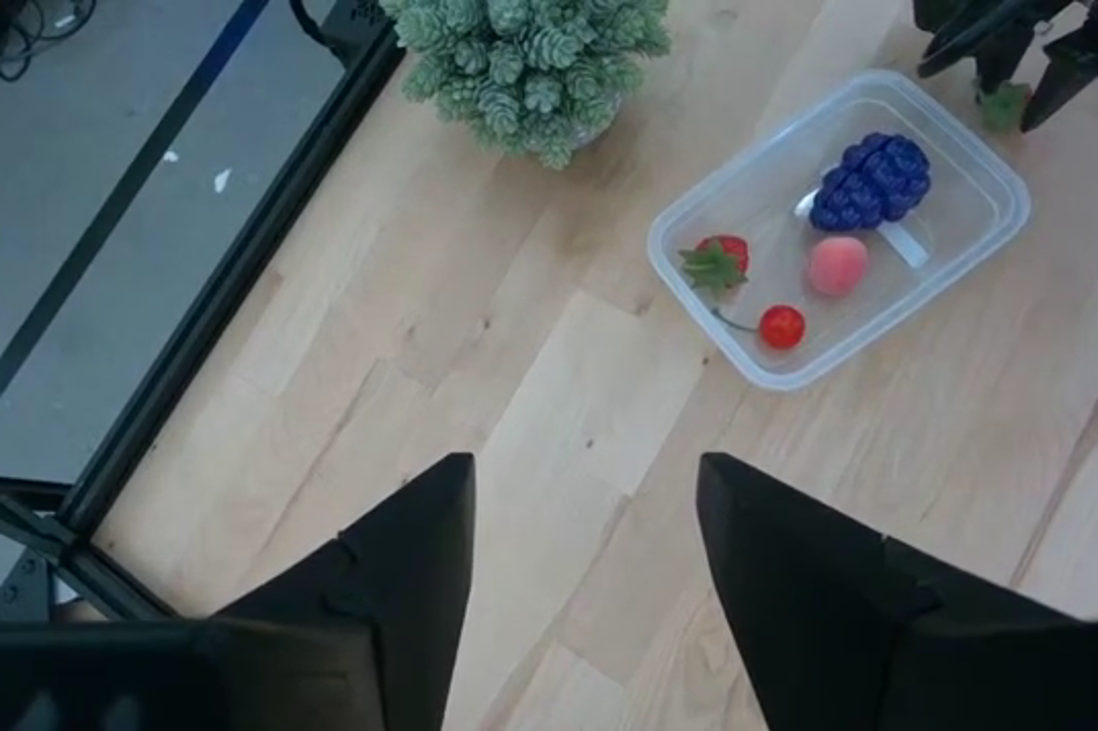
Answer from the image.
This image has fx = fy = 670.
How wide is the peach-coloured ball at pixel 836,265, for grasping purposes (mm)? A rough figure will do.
31
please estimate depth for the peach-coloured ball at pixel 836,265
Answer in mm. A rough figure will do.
365
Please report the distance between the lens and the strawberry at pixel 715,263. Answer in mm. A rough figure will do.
379
